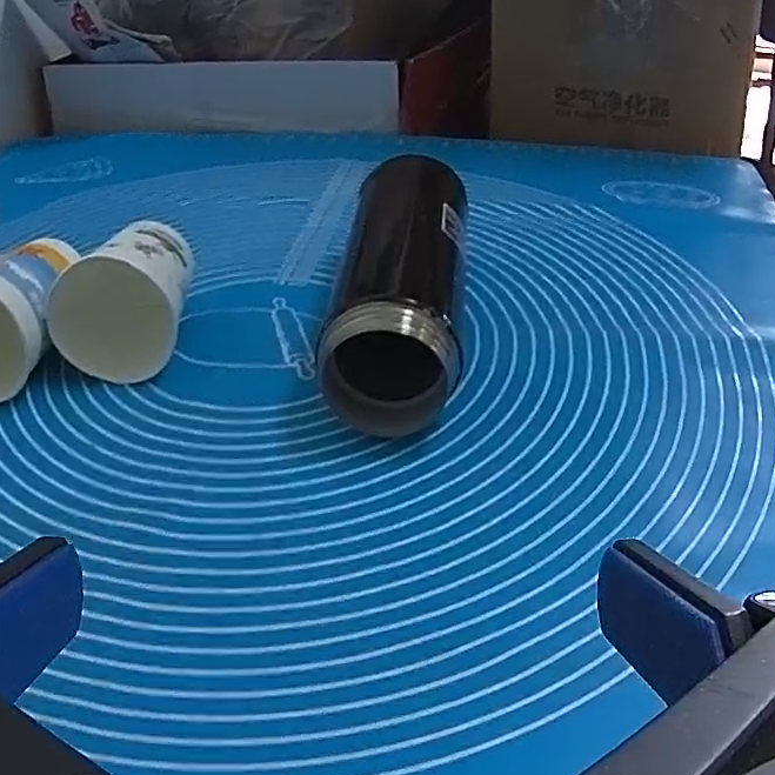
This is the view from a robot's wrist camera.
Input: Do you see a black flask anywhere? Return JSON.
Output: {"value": true}
